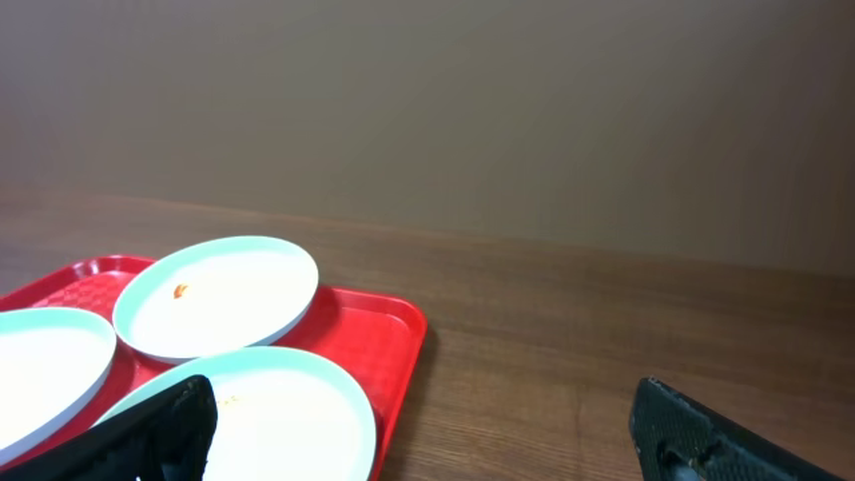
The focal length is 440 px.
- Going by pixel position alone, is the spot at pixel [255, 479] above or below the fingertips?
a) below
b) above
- a
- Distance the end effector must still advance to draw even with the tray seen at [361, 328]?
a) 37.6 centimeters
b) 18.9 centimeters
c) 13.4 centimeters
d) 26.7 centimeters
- d
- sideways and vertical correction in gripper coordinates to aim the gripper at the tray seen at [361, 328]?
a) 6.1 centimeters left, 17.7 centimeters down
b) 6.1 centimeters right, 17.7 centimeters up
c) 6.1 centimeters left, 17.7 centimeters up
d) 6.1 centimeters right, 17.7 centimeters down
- a
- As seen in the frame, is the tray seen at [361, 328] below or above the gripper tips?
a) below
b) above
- b
